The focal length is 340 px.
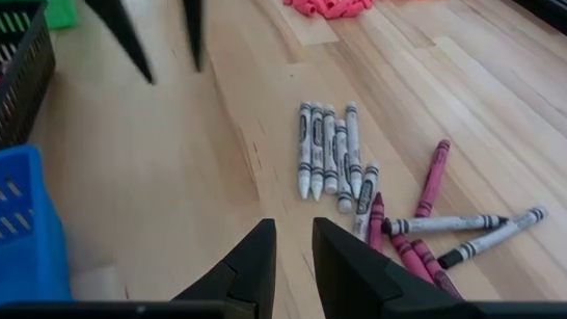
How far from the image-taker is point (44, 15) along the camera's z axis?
0.25 metres

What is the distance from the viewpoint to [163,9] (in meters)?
0.37

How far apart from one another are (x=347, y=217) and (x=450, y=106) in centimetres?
15.4

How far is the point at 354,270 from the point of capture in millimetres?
70

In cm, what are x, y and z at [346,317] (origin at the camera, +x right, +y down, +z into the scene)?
(1.4, 3.5, 7.4)

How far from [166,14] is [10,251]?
278 millimetres

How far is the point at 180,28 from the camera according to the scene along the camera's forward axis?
346mm

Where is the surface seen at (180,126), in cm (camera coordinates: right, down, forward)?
(-8.0, -2.5, 25.7)

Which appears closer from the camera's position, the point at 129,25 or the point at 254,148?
the point at 129,25

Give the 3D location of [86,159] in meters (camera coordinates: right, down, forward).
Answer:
(-0.138, 0.000, 0.229)

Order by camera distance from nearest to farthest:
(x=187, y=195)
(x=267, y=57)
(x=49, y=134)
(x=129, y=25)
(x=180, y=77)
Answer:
(x=129, y=25) < (x=187, y=195) < (x=49, y=134) < (x=180, y=77) < (x=267, y=57)

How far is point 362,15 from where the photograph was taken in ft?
1.28

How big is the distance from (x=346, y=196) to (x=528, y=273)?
11.4 cm

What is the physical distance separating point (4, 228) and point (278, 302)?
15.8 centimetres

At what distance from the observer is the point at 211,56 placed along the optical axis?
31.8 cm

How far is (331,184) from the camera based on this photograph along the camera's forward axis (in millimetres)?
225

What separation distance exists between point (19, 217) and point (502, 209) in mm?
299

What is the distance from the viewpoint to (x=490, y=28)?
390 mm

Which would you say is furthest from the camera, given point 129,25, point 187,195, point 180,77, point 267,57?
point 267,57

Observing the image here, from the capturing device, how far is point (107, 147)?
23.8 centimetres

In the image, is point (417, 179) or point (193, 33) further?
point (417, 179)

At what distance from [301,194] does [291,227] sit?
0.03 m

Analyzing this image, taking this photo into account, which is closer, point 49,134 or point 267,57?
point 49,134
